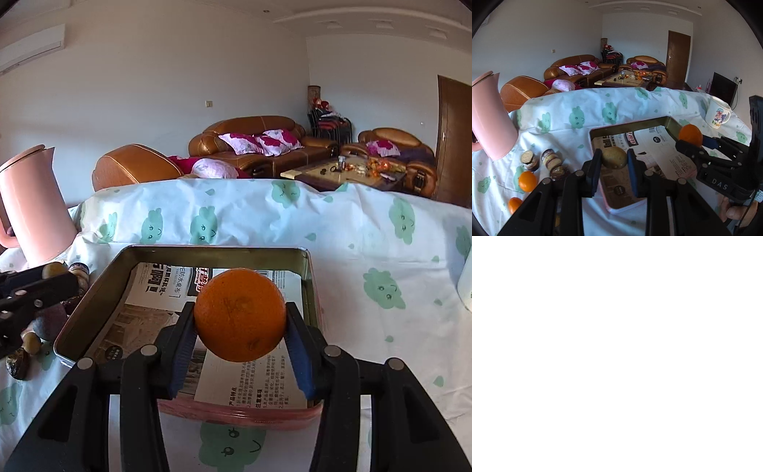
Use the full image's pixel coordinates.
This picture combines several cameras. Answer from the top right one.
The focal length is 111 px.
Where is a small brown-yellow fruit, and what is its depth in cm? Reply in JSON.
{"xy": [615, 157], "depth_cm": 10.5}
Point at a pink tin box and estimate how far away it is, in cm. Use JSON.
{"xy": [597, 143], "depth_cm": 22.5}
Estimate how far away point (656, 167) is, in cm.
19.2
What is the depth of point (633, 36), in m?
3.252
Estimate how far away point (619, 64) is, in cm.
374.1
